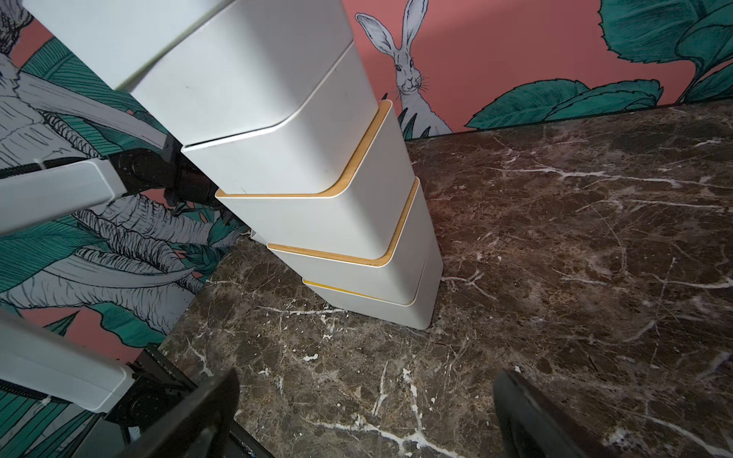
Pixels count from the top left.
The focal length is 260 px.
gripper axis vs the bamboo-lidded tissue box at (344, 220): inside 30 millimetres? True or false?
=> True.
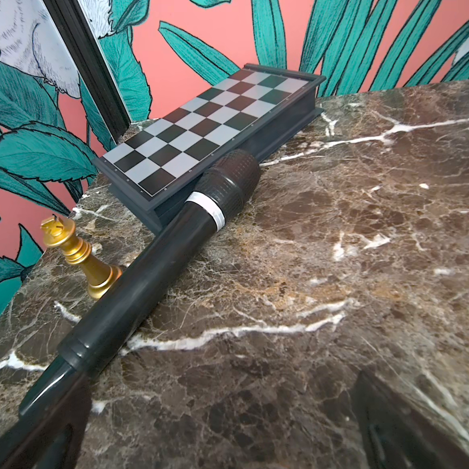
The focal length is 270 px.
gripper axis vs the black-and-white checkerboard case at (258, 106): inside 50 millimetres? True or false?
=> False.
